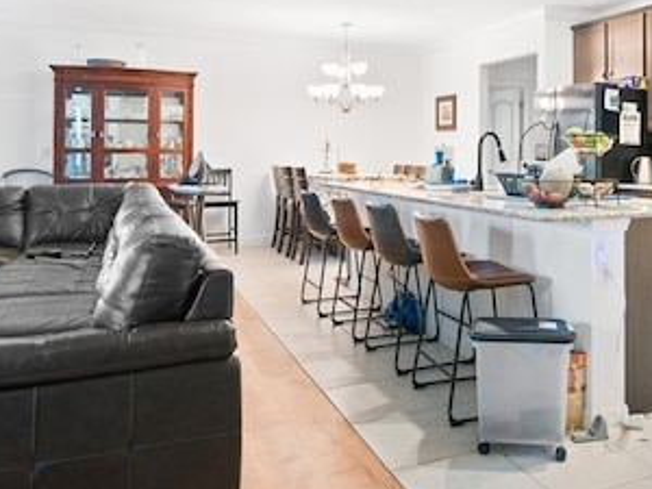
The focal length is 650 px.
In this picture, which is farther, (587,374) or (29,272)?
(29,272)

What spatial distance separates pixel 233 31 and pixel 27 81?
2.19 m

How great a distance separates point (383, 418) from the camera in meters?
2.89

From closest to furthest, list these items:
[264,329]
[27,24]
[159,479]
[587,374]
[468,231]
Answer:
1. [159,479]
2. [587,374]
3. [468,231]
4. [264,329]
5. [27,24]

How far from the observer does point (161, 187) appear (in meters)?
7.25

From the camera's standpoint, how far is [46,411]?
72.9 inches

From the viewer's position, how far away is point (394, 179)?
18.7ft

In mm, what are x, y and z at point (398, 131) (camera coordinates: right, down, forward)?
(999, -1526, 8534)

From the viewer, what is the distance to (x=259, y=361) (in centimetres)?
372

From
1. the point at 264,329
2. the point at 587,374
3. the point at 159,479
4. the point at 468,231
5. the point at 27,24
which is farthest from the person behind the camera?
the point at 27,24

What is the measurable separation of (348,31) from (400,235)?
467 cm

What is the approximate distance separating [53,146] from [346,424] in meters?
5.68

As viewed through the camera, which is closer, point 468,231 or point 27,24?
point 468,231

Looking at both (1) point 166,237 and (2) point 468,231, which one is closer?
(1) point 166,237

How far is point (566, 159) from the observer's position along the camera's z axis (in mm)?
2954

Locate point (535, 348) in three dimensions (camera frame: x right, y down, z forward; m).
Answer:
(0.80, 0.39, 2.41)

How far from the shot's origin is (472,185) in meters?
4.01

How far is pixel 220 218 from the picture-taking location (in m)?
8.13

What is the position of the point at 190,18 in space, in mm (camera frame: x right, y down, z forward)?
(-1394, -2399, 6927)

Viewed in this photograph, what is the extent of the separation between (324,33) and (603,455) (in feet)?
20.2

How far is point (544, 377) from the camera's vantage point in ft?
7.91

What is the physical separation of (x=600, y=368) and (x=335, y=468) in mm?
1122

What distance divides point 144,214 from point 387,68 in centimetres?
612
